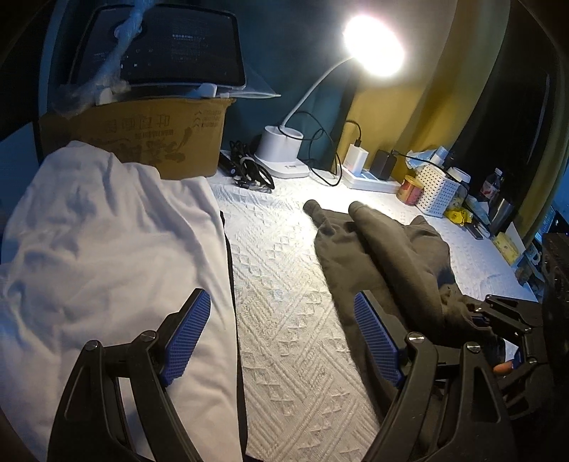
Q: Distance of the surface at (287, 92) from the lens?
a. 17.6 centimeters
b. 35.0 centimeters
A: b
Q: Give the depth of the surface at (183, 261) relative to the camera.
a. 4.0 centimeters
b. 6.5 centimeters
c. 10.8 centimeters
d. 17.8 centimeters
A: d
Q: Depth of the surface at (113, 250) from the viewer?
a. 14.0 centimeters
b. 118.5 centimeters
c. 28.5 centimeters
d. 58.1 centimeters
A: a
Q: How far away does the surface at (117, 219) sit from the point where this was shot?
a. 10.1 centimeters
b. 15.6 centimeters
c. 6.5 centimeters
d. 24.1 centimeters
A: b
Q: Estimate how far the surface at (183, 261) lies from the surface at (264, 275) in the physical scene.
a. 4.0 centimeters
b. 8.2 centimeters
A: b
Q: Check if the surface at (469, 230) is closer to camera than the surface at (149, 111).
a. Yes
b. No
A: b
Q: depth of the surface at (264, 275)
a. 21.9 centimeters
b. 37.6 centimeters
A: a
